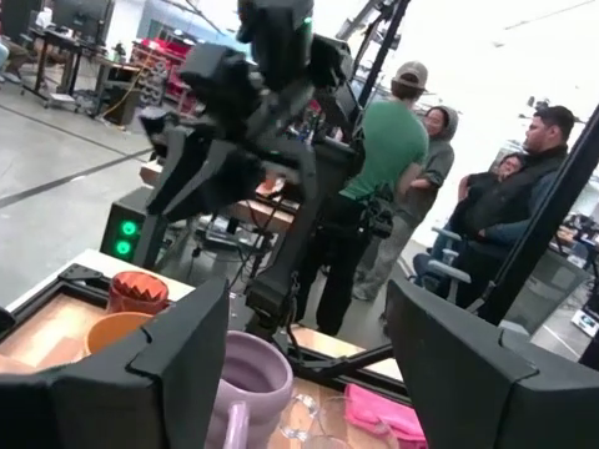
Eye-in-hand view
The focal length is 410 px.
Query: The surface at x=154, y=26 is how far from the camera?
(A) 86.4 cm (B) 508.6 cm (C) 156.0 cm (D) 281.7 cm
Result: B
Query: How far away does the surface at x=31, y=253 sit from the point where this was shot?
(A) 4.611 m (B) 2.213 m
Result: B
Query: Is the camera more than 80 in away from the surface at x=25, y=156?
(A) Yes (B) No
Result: A
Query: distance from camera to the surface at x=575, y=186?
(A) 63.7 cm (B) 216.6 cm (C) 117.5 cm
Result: A
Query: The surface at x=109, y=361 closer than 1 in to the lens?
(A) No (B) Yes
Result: A
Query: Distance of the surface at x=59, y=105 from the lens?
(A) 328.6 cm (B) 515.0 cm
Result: B
